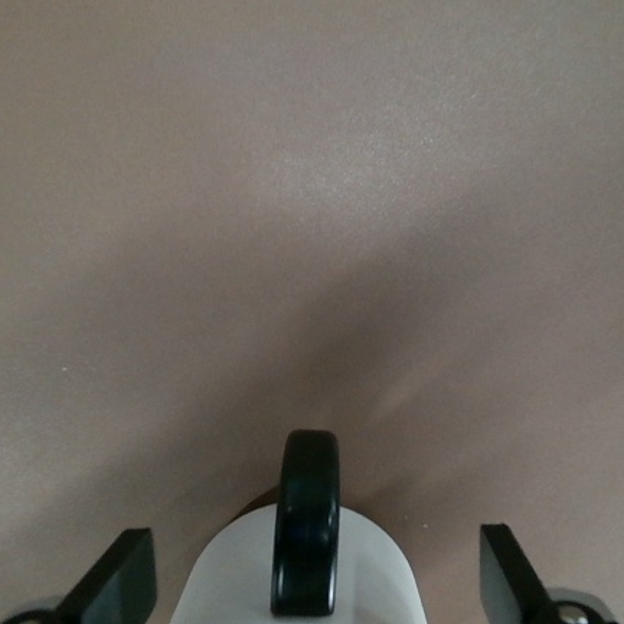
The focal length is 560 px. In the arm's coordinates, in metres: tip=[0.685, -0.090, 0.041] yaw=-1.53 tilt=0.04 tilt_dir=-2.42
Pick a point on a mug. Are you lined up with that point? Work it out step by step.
Mug: pixel (237, 591)
Going straight down, the gripper lands at: (318, 535)
Offset right in the picture ≈ -0.023 m
Offset up in the picture ≈ -0.013 m
Picture right, in the arm's axes = (cos(yaw), sin(yaw)) = (cos(-1.53), sin(-1.53)) = (0.041, -0.999)
Picture up, in the arm's axes = (-sin(yaw), cos(yaw)) = (0.999, 0.041)
Move = offset right * picture right + offset up * picture up = -0.023 * (0.041, -0.999) + (-0.013) * (0.999, 0.041) = (-0.014, 0.022) m
New position = tip + move = (0.685, -0.090) + (-0.014, 0.022) = (0.671, -0.068) m
Length of the move = sqrt((-0.014)^2 + 0.022^2) = 0.026 m
Lined up (within 0.02 m)? 0.026 >= 0.02, so no
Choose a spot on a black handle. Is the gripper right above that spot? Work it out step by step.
Black handle: pixel (309, 518)
Going straight down, the gripper lands at: (318, 535)
Offset right in the picture ≈ -0.001 m
Offset up in the picture ≈ 0.014 m
Picture right, in the arm's axes = (cos(yaw), sin(yaw)) = (cos(-1.53), sin(-1.53)) = (0.041, -0.999)
Picture up, in the arm's axes = (-sin(yaw), cos(yaw)) = (0.999, 0.041)
Move = offset right * picture right + offset up * picture up = -0.001 * (0.041, -0.999) + 0.014 * (0.999, 0.041) = (0.014, 0.002) m
New position = tip + move = (0.685, -0.090) + (0.014, 0.002) = (0.699, -0.088) m
Length of the move = sqrt(0.014^2 + 0.002^2) = 0.014 m
Lined up (within 0.02 m)? 0.014 < 0.02, so yes
